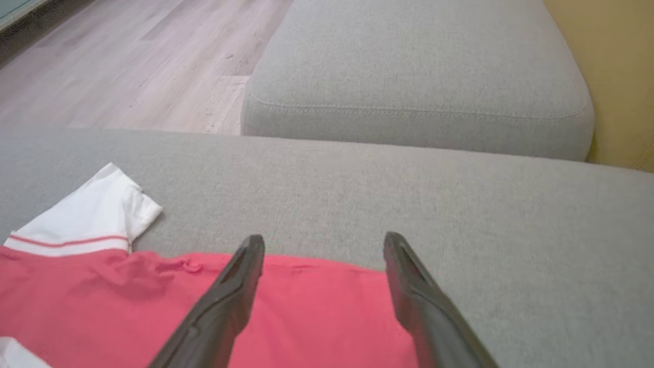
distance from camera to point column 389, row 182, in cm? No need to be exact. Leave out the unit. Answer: 31
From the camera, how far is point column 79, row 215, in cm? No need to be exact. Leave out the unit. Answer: 30
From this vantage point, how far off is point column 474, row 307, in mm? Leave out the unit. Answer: 212
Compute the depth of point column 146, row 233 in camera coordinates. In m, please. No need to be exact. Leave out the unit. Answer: 0.28
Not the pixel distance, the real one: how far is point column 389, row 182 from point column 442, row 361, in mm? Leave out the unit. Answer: 252
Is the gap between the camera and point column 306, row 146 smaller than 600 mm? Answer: yes
